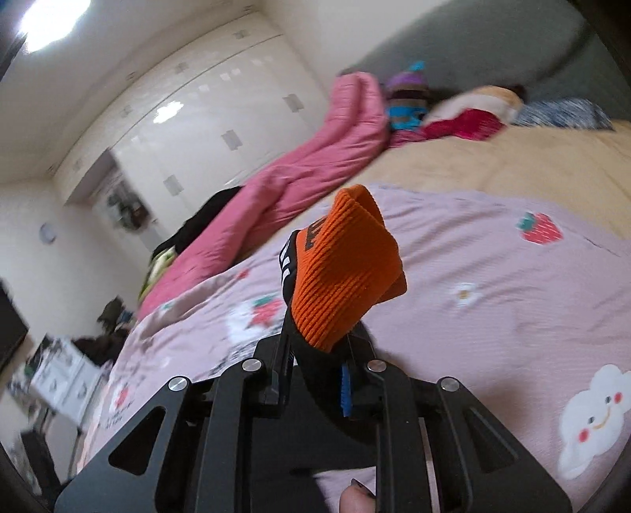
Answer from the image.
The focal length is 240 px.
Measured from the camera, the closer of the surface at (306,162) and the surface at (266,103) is the surface at (306,162).
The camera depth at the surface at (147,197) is 2.16 m.
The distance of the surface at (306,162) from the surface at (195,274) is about 0.66 m.
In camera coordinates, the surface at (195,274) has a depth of 0.77 m.
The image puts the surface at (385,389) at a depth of 0.06 m.
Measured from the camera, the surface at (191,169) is 2.23 m away.
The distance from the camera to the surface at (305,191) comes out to 0.94 m.
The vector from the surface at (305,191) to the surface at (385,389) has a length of 0.93 m.
